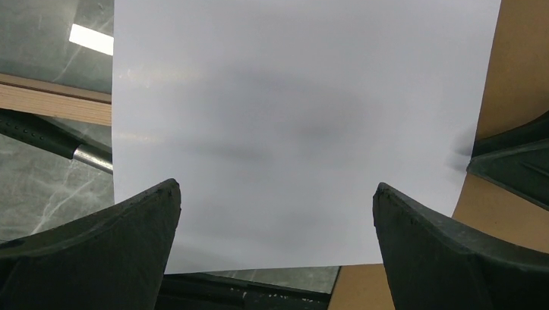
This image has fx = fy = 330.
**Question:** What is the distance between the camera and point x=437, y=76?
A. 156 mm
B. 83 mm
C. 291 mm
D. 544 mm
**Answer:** C.

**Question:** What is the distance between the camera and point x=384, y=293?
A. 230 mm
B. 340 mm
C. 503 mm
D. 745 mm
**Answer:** B.

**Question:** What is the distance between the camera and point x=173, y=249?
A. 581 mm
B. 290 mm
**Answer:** B.

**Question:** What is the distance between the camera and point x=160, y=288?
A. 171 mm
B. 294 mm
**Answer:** B.

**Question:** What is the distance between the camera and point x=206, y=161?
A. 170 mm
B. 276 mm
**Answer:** B.

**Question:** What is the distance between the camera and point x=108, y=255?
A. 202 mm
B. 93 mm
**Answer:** B.

